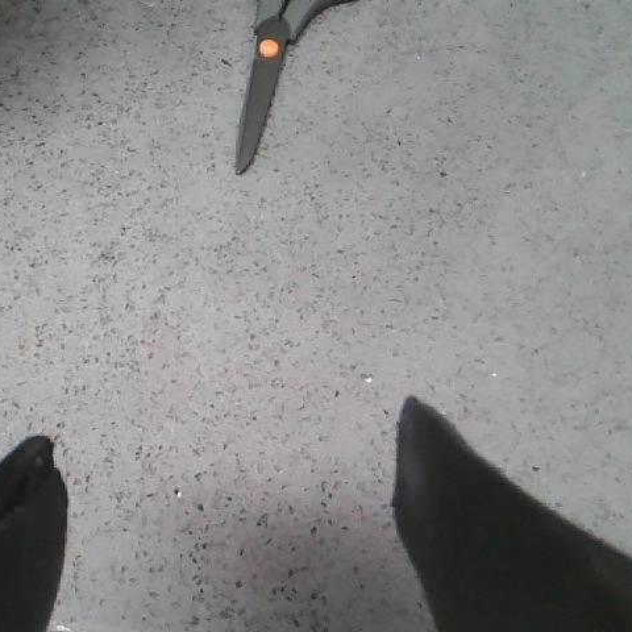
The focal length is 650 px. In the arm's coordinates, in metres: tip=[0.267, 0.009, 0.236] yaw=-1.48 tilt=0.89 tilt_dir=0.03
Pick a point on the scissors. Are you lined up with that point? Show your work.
Scissors: at (273, 29)
Going straight down, the gripper lands at: (212, 579)
Gap right in the picture ≈ 0.033 m
Gap up in the picture ≈ 0.269 m
Picture right, in the arm's axes = (cos(yaw), sin(yaw)) = (cos(-1.48), sin(-1.48)) = (0.091, -0.996)
Picture up, in the arm's axes = (-sin(yaw), cos(yaw)) = (0.996, 0.091)
Move = gap right × picture right + gap up × picture up = 0.033 × (0.091, -0.996) + 0.269 × (0.996, 0.091) = (0.271, -0.008) m
Target = tip + move = (0.267, 0.009) + (0.271, -0.008) = (0.538, 0.001) m
Length of the move = √(0.271² + (-0.008)²) = 0.271 m
Lined up (within 0.02 m)? 0.271 ≥ 0.02, so no
